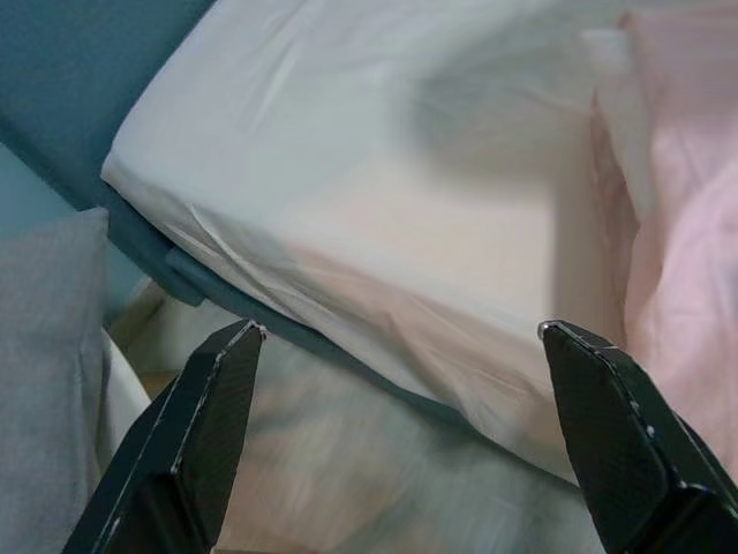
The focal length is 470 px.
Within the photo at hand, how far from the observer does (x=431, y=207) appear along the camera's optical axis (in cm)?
44.8

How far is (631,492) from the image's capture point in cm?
7.5

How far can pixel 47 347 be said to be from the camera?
286 millimetres

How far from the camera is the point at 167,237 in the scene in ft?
2.170

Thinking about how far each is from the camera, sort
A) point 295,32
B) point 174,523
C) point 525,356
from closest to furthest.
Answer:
point 174,523
point 525,356
point 295,32

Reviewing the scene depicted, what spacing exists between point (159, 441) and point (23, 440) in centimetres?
26.9

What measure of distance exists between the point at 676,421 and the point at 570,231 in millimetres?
341

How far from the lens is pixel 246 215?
512 millimetres

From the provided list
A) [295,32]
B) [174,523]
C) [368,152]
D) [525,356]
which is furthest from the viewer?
[295,32]

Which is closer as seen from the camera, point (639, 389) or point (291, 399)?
point (639, 389)

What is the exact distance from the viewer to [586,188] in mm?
408

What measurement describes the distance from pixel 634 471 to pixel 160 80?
0.628 metres

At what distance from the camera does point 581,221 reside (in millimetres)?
391

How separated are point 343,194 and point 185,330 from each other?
22.14 inches

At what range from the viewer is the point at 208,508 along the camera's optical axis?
77 millimetres

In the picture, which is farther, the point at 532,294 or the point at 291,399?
the point at 291,399

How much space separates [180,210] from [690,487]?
561 millimetres

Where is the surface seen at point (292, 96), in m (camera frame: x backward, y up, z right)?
(-0.614, 0.233, -0.105)

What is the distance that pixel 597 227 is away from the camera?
1.256 ft

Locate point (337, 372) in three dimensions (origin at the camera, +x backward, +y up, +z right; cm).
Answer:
(-84.1, -17.3, -6.3)

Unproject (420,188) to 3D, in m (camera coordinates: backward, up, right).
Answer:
(-0.466, 0.085, 0.047)

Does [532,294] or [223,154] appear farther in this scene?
[223,154]

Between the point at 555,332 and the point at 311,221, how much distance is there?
0.395m
